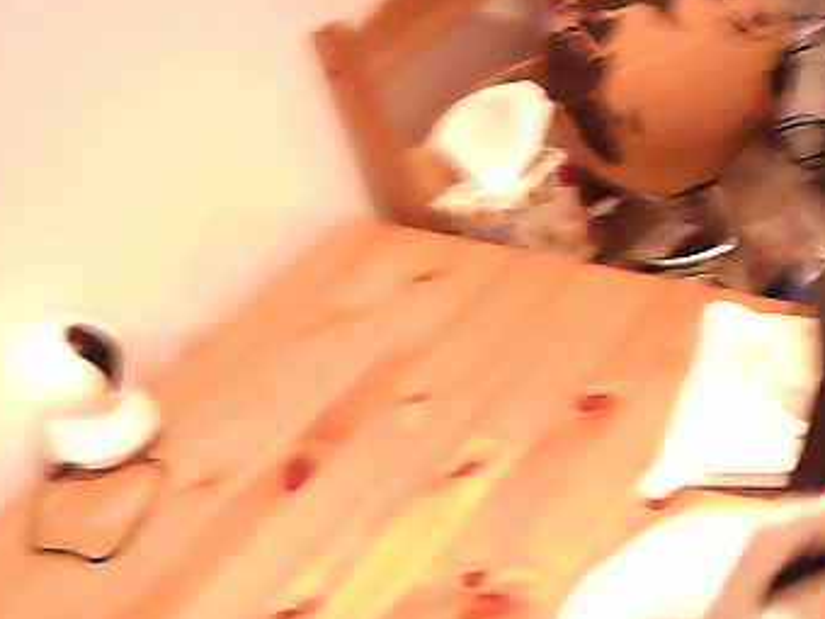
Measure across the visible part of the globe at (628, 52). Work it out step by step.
Real size ≈ 21.3 cm
Edges: (549, 35), (772, 84)
Size in pixels = √((772 - 549)² + (84 - 35)²) = 228 px
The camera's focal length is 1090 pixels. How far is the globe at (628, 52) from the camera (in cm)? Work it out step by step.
Depth = focal length × real size / size in pixels = 1090 × 21.3 / 228 = 101.8 cm
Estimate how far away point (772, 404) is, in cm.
73.0
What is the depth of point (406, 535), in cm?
76.0
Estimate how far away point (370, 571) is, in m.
0.743
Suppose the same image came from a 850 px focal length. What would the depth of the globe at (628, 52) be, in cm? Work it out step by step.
Depth = focal length × real size / size in pixels = 850 × 21.3 / 228 = 79.4 cm
